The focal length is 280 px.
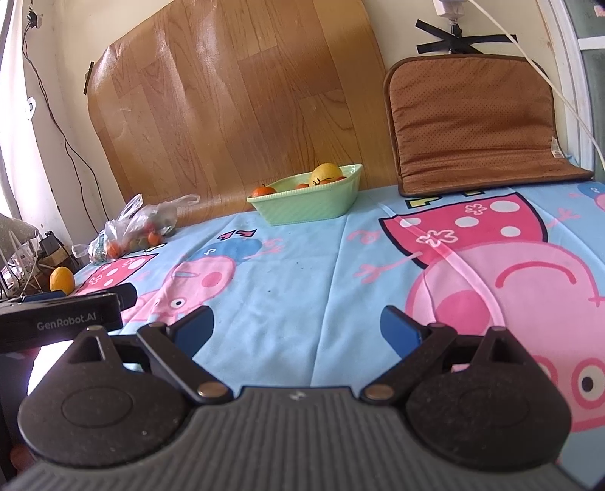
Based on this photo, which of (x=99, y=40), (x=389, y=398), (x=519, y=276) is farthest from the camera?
(x=99, y=40)

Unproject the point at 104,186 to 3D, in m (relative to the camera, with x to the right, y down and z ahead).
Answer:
(-0.602, -0.178, 0.728)

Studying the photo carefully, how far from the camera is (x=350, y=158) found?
536 millimetres

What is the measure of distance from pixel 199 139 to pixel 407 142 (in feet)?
1.46

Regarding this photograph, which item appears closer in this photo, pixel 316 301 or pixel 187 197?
pixel 316 301

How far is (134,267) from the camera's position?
457mm

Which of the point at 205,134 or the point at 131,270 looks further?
the point at 205,134

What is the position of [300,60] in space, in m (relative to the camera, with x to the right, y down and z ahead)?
(0.010, -0.336, 0.442)

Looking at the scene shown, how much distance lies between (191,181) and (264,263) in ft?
1.40

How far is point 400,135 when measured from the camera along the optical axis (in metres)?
0.47

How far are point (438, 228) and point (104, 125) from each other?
0.84 meters

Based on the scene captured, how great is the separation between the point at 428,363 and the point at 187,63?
2.185 ft

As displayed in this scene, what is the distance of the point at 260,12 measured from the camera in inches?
16.31

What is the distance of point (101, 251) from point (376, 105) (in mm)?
675

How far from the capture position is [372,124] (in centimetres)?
49.2

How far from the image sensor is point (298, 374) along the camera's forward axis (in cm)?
16.8

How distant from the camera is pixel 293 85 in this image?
47.4 centimetres

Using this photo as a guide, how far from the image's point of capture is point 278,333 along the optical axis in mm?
209

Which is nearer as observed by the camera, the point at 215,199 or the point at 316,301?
the point at 316,301

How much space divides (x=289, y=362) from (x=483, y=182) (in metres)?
0.35

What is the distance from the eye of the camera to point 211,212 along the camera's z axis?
0.64 metres

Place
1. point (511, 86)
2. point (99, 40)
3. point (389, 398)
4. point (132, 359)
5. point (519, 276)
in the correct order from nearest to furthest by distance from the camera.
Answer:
point (389, 398) < point (132, 359) < point (519, 276) < point (511, 86) < point (99, 40)

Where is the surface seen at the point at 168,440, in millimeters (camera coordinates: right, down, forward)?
(-24, 37, 39)
